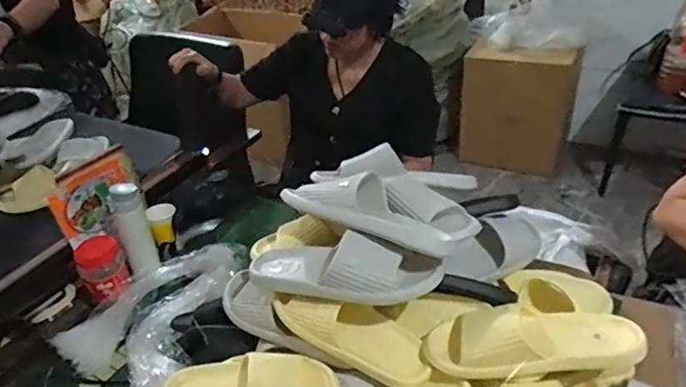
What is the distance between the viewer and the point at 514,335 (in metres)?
0.700

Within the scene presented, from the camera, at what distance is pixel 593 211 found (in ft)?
7.048

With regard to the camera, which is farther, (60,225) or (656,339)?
(60,225)

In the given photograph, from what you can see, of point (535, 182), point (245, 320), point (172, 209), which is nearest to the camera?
point (245, 320)

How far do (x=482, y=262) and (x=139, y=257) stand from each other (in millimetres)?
651

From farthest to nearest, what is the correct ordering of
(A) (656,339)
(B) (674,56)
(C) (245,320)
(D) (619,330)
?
(B) (674,56)
(A) (656,339)
(C) (245,320)
(D) (619,330)

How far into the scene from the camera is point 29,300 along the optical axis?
100.9 cm

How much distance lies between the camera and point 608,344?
715mm

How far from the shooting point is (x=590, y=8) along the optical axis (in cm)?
223.1

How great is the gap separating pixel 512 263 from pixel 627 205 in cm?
137.1

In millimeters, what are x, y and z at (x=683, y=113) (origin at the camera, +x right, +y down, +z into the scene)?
(1126, -263, 1956)

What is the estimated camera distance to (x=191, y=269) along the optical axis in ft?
3.636

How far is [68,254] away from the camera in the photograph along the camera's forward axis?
3.559 feet

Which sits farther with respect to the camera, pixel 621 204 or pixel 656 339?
pixel 621 204

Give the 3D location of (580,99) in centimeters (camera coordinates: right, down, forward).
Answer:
(96.2, -37.9, 237.1)

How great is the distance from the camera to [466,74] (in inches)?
91.99

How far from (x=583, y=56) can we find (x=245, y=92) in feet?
4.835

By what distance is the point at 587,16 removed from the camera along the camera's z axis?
7.371 feet

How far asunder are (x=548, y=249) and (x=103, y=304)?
1.007 metres

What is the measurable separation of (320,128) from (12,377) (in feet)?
2.926

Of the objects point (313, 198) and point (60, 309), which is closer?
point (313, 198)

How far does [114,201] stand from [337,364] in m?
0.563

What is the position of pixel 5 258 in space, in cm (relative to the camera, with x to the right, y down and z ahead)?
(-66.4, 12.8, 103.8)
